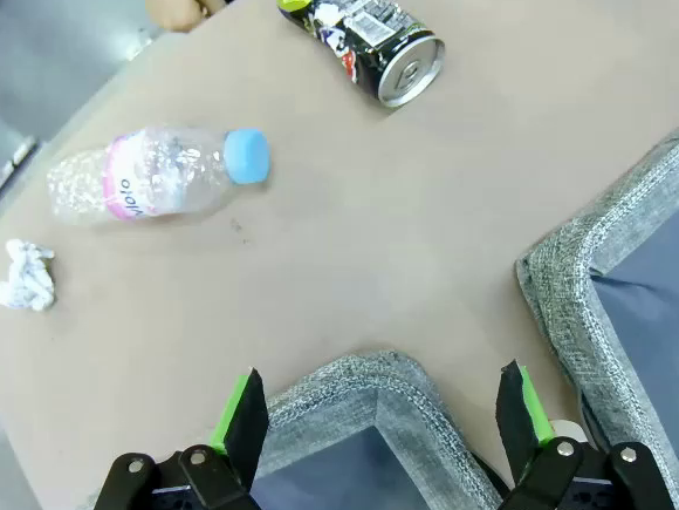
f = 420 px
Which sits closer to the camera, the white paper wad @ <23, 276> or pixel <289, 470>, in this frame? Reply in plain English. Pixel <289, 470> is closest.
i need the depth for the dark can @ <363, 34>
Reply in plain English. About 21.9 cm from the camera.
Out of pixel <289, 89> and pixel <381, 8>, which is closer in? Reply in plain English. That's pixel <381, 8>.
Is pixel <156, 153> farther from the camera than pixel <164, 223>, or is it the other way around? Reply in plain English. The more distant is pixel <164, 223>.
